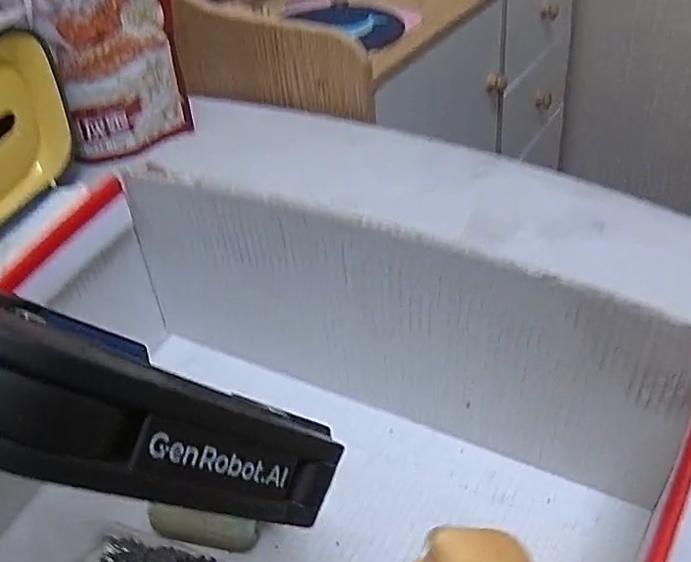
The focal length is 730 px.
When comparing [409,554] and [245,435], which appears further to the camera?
[409,554]

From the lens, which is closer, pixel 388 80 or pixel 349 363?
pixel 349 363

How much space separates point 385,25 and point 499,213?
27.3 cm

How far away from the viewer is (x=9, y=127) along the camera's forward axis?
1.569ft

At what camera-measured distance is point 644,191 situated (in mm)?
1145

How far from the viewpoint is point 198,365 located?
1.270 ft

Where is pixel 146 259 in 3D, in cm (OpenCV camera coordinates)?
(-10.3, -1.3, 37.2)

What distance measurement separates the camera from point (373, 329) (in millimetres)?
319

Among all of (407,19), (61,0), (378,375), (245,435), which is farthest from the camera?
(407,19)

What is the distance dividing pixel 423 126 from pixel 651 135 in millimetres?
583

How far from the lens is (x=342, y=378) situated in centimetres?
35.1

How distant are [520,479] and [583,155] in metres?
0.966

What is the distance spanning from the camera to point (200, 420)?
117mm

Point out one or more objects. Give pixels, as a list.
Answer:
- green bar (207,529)

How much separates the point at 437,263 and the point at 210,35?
413mm

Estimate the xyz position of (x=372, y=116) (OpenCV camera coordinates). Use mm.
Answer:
(20, -134, 585)

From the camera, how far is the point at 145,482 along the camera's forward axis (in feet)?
0.365

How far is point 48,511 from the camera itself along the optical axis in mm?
326
